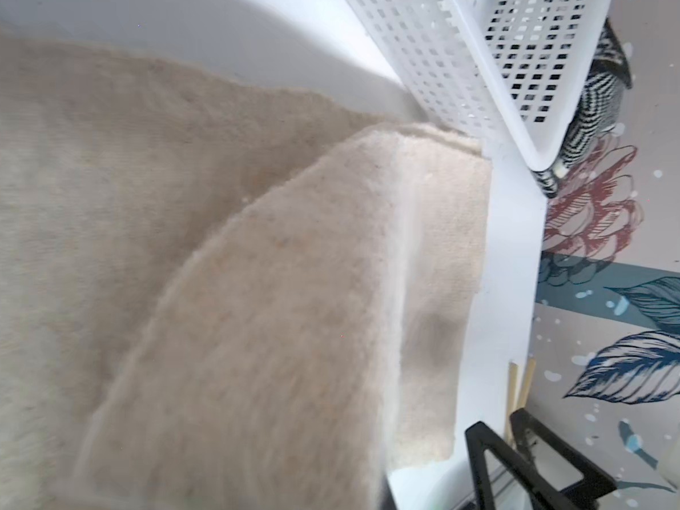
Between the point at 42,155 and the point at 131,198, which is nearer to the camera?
the point at 42,155

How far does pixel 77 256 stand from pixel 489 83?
9.62 inches

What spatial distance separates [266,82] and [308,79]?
1.34 inches

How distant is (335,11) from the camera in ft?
0.890

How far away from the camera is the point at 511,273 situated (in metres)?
0.528

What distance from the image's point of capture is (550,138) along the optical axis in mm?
303

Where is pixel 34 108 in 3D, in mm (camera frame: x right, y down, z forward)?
(-134, -60, 170)

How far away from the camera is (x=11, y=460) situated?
17.9cm

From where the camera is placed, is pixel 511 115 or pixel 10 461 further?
pixel 511 115

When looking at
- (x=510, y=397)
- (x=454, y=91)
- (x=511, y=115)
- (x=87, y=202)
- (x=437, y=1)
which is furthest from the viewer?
(x=510, y=397)

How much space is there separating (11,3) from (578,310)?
739 mm

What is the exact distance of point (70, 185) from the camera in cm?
18.3

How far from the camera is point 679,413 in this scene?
546mm

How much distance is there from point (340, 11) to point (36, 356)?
0.882 feet

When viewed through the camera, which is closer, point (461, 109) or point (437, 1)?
point (437, 1)

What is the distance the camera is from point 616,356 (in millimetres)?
599

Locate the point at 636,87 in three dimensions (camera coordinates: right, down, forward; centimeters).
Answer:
(44.6, -23.5, 56.2)

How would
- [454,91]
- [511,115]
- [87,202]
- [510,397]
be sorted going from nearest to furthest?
[87,202] < [511,115] < [454,91] < [510,397]

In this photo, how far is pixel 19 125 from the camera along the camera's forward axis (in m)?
0.168

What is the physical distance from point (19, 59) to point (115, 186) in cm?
6.0

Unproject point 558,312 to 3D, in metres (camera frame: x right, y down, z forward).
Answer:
(0.379, 0.093, 0.659)

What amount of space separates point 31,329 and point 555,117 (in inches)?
14.59

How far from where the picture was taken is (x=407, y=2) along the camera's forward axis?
22.8 cm
